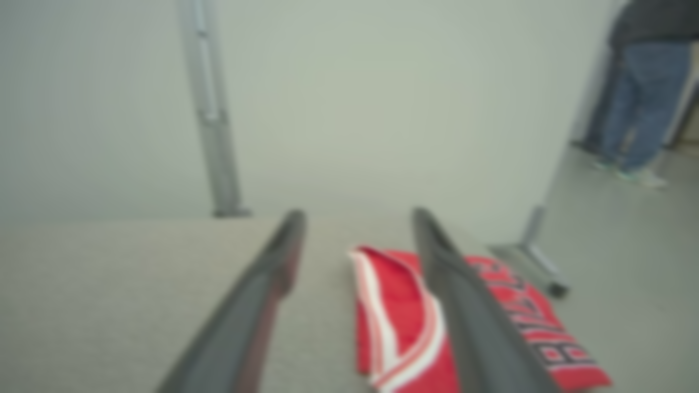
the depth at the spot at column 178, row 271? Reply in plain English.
Approximately 12.6 inches.
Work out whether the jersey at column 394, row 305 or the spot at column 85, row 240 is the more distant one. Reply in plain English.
Looks like the spot at column 85, row 240.
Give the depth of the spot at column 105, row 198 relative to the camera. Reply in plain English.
I'd estimate 28.1 inches.
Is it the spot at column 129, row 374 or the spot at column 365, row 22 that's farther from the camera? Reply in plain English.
The spot at column 365, row 22 lies farther out.
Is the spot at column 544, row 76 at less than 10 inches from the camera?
nope
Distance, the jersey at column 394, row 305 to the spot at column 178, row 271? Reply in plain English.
Around 10.0 inches, point to point.
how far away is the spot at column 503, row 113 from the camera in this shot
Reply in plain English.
Close to 29.9 inches.
